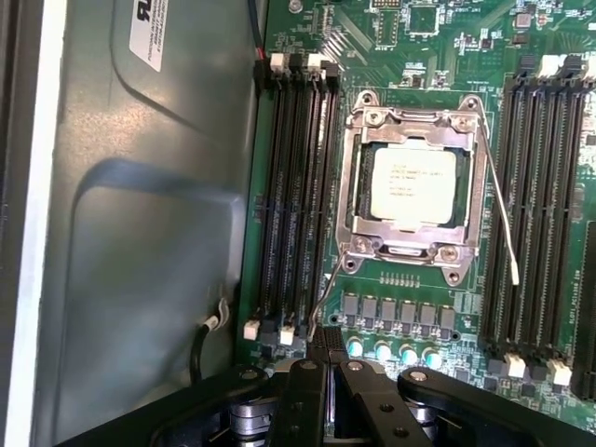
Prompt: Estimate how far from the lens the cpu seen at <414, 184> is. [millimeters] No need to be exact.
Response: 195

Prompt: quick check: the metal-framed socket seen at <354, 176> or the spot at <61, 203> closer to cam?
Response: spot at <61, 203>

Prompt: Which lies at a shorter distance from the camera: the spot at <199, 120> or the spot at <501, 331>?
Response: spot at <199, 120>

